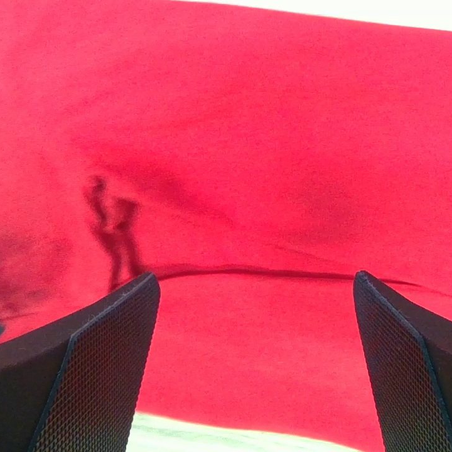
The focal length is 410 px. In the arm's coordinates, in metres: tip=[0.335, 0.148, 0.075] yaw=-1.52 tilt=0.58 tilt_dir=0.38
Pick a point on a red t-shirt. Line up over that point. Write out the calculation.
Red t-shirt: pixel (338, 160)
Going straight down, the gripper lands at: (286, 229)
Offset right in the picture ≈ 0.025 m
Offset up in the picture ≈ 0.036 m
Picture right, in the arm's axes = (cos(yaw), sin(yaw)) = (cos(-1.52), sin(-1.52)) = (0.051, -0.999)
Picture up, in the arm's axes = (-sin(yaw), cos(yaw)) = (0.999, 0.051)
Move = offset right · picture right + offset up · picture up = 0.025 · (0.051, -0.999) + 0.036 · (0.999, 0.051) = (0.037, -0.023) m
Goal = tip + move = (0.335, 0.148) + (0.037, -0.023) = (0.372, 0.125) m
Distance to move = √(0.037² + (-0.023)²) = 0.044 m
Lined up before the move (within 0.02 m)? 0.044 ≥ 0.02, so no
